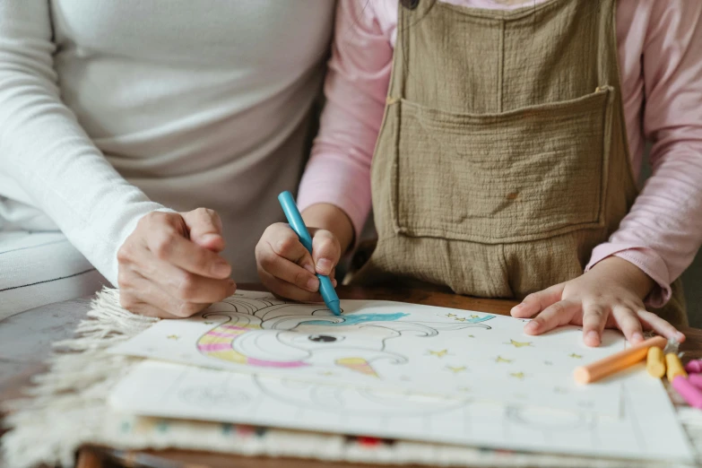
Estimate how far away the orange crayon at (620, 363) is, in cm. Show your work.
Edges: (574, 379), (667, 342)
True size ≈ 7.3 cm
Size in pixels = sqrt((667 - 574)^2 + (379 - 342)^2) = 100 px
Focal length ≈ 590 px
Distance = focal length * true size / size in pixels = 590 * 7.3 / 100 = 43.1 cm
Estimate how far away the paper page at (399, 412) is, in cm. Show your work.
Edges: (123, 379), (678, 416)
True size ≈ 33.8 cm
Size in pixels = sqrt((678 - 123)^2 + (416 - 379)^2) = 556 px
Distance = focal length * true size / size in pixels = 590 * 33.8 / 556 = 35.9 cm
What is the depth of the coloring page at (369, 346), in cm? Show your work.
Edges: (123, 343), (621, 404)
True size ≈ 38.7 cm
Size in pixels = sqrt((621 - 123)^2 + (404 - 343)^2) = 502 px
Distance = focal length * true size / size in pixels = 590 * 38.7 / 502 = 45.5 cm
